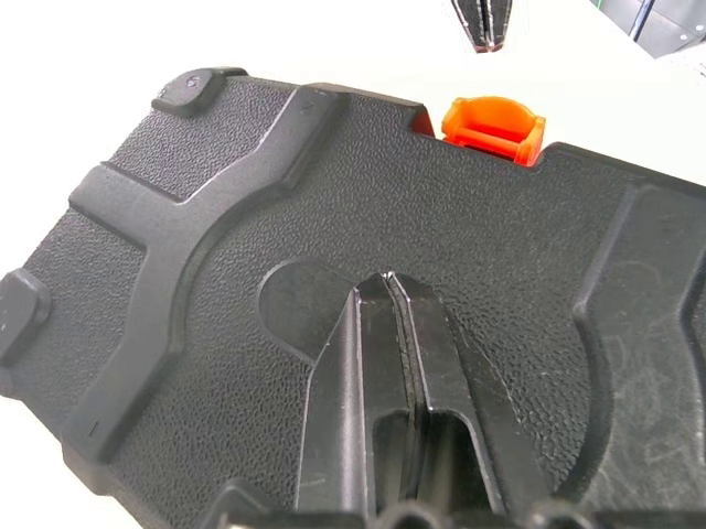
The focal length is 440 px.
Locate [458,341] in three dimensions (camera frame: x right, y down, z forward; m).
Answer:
(0.020, 0.015, 0.085)

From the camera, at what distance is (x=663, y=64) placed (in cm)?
17.7

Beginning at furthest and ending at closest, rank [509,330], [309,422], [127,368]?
[127,368] > [509,330] > [309,422]

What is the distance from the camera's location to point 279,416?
0.103 m

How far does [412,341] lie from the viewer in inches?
3.11

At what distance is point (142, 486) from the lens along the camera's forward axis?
10.5cm

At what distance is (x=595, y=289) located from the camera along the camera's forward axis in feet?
0.302

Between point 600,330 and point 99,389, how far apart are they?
0.123 metres

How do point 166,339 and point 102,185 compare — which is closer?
point 166,339

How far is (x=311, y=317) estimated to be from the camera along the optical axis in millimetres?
110

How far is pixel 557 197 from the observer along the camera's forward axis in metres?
0.105

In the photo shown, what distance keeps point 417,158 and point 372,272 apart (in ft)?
0.112

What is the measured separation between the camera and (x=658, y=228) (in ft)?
0.311

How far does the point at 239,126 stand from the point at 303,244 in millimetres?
54

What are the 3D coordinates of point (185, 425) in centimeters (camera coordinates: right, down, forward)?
(-4.1, 3.9, 10.5)

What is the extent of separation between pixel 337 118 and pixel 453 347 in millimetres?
84

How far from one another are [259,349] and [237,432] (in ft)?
0.065

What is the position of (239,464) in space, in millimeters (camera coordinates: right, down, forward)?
(-26, 46, 99)

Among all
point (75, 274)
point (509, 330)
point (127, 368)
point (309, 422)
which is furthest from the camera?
point (75, 274)

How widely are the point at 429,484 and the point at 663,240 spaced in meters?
0.073

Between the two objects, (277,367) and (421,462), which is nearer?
(421,462)

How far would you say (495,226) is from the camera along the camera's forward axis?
105 millimetres

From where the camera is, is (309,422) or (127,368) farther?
(127,368)
